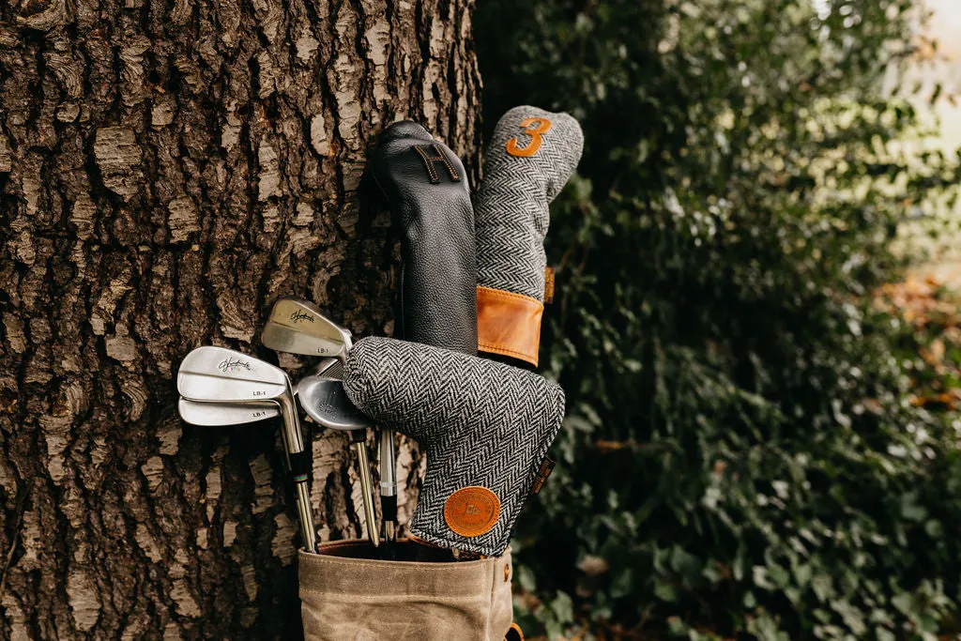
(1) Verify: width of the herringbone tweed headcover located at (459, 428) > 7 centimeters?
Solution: yes
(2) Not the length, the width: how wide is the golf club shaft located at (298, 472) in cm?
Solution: 1.3
